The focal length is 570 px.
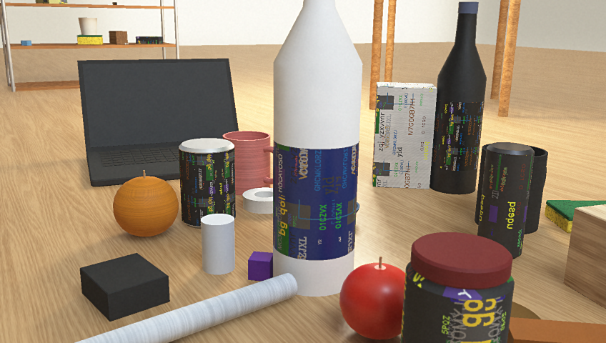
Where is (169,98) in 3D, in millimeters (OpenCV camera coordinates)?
(-281, -153, 1185)

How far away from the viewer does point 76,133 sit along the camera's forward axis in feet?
4.362

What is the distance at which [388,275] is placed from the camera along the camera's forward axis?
48.8cm

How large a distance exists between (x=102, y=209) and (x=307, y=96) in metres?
0.438

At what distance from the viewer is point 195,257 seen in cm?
66.7

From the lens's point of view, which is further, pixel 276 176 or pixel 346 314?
pixel 276 176

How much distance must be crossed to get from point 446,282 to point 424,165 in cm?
57.2

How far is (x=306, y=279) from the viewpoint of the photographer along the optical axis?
575 millimetres

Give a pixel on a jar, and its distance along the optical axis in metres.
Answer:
(457, 290), 0.378 metres

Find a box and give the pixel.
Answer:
(404, 135)

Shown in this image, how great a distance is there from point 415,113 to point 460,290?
0.569 metres

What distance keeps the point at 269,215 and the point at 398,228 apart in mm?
184

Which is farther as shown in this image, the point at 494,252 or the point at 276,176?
the point at 276,176

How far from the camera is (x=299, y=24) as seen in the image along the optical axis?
53.5 cm

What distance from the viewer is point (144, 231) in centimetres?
70.1

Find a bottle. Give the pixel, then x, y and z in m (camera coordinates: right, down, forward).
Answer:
(459, 111), at (0.244, -0.094, 0.885)

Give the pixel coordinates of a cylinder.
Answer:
[218,244]

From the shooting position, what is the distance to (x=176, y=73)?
1.201 metres

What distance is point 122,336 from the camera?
18.10 inches

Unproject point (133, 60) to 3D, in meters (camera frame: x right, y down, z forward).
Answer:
(-0.352, -0.231, 1.175)

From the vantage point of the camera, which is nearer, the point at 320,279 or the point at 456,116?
the point at 320,279
